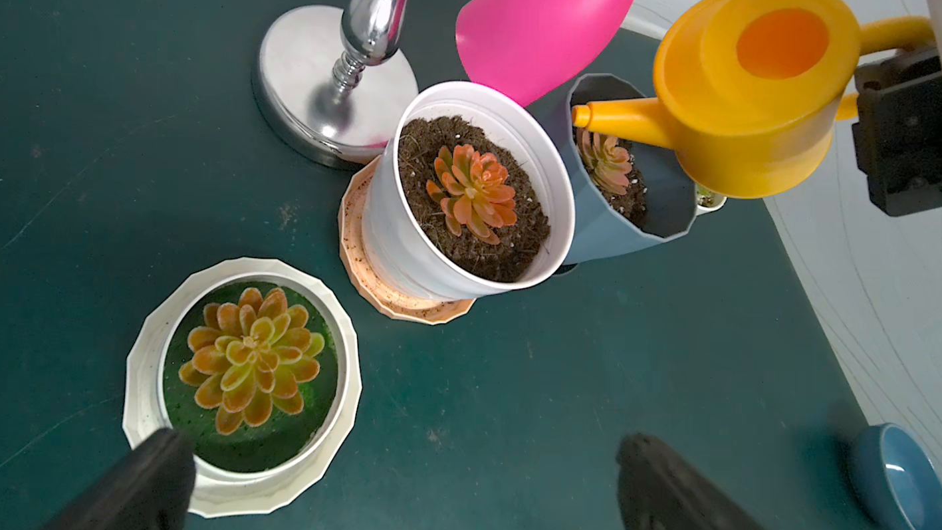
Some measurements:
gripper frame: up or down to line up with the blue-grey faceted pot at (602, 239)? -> down
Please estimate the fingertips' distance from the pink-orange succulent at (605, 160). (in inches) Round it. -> 12 inches
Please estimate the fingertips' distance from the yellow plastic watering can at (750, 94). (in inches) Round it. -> 10 inches
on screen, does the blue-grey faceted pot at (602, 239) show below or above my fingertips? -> above
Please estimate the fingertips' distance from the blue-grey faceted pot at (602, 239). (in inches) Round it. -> 11 inches
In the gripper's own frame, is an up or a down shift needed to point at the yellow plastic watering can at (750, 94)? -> up
